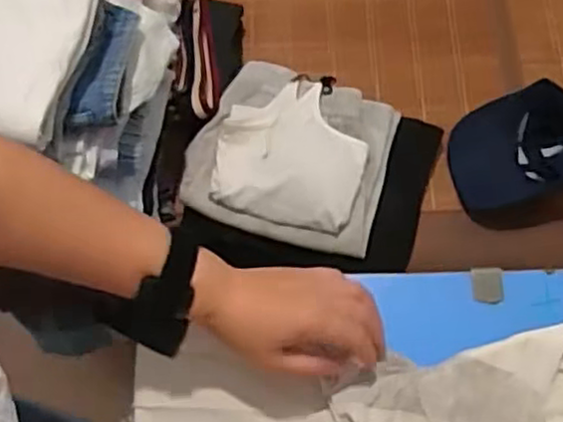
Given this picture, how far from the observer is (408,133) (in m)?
0.982

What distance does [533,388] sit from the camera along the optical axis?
53.9 cm

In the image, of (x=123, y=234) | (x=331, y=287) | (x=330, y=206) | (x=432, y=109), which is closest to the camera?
(x=123, y=234)

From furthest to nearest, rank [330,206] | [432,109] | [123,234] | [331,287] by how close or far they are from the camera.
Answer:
1. [432,109]
2. [330,206]
3. [331,287]
4. [123,234]

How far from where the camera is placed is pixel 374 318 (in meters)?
0.515

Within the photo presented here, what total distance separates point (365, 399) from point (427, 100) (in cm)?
64.8

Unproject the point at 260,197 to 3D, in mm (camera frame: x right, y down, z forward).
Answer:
(-27, -17, 890)

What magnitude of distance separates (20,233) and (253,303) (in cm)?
16.1

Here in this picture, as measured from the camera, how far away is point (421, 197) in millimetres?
978

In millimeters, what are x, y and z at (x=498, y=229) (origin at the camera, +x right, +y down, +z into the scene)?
(306, 26, 976)

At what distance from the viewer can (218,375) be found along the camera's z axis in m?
0.556

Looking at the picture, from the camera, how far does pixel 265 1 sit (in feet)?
3.737

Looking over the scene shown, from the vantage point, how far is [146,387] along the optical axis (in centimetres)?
55.7

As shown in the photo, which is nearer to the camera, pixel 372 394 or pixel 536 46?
pixel 372 394

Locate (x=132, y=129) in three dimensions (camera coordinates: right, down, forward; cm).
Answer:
(-17.6, -9.6, 81.4)

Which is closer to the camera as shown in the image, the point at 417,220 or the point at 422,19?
the point at 417,220

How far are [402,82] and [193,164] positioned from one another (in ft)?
1.190

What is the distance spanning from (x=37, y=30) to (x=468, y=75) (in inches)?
26.45

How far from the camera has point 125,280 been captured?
44.4 cm

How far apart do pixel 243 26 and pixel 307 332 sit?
72.1 centimetres

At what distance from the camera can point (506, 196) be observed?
3.239 feet

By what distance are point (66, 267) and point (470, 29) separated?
89.2 cm
